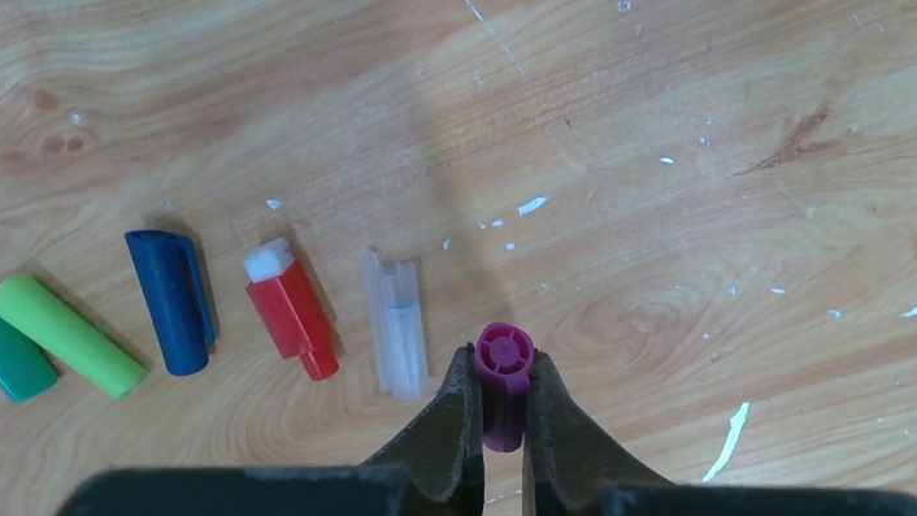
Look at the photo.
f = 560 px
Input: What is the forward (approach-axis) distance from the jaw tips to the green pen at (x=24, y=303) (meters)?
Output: 0.011 meters
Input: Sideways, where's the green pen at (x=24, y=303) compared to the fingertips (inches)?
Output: 5.1 inches left
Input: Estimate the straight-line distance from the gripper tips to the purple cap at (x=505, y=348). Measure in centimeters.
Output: 2.2 centimeters
